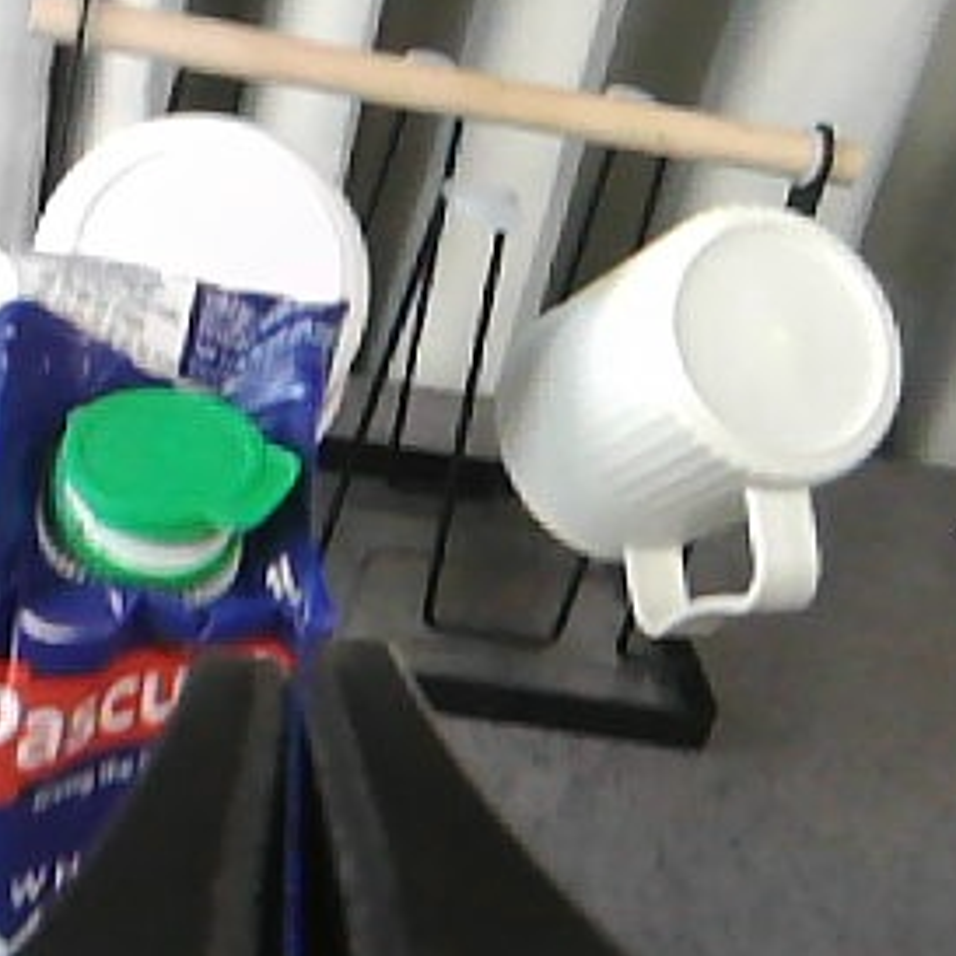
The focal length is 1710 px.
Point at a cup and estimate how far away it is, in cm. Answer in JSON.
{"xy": [677, 404], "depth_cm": 43.3}
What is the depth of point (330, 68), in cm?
48.3
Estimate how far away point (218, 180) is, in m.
0.435
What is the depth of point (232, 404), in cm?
27.6
